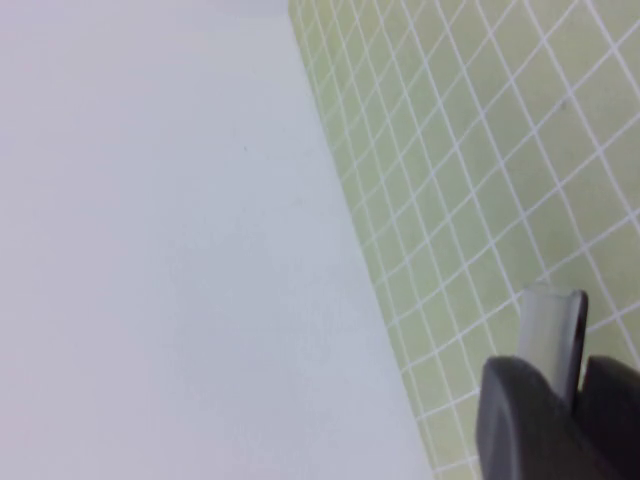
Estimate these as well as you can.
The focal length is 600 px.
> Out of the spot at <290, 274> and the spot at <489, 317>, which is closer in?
the spot at <489, 317>
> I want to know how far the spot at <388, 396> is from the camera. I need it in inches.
roughly 23 inches
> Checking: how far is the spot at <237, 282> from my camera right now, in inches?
roughly 22 inches
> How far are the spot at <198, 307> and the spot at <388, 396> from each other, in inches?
roughly 8 inches
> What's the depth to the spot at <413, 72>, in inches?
roughly 22 inches
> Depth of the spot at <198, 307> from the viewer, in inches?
roughly 21 inches
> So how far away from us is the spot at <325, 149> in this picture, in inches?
roughly 28 inches
